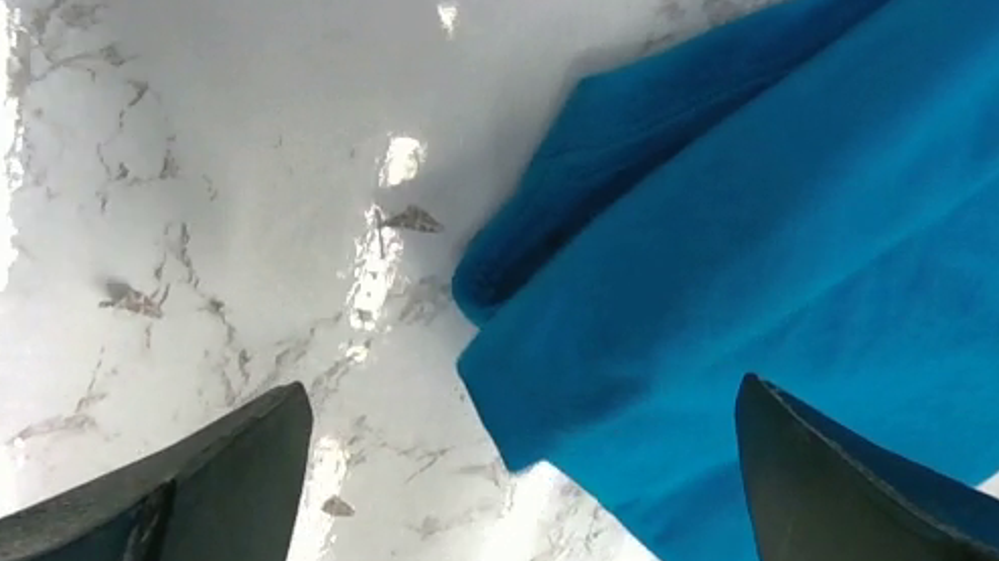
Input: Teleop check — nudging the hand 10 centimetres forward, would it still be short of the blue cloth located at x=878, y=197?
Output: No.
Input: Sideways move to line up with the blue cloth located at x=878, y=197, please. A rough figure will do. Spell it out.
Output: Right by eight centimetres.
